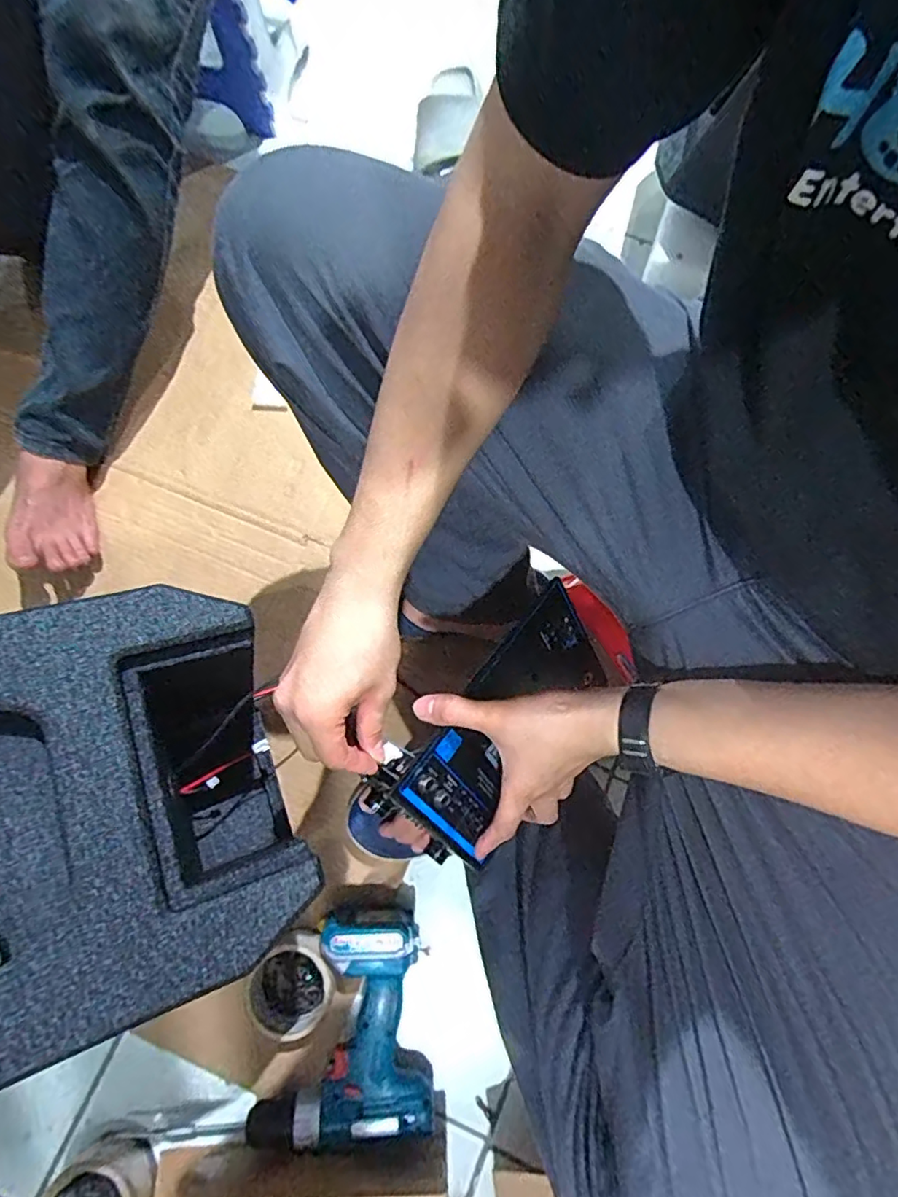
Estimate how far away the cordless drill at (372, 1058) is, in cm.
60.6
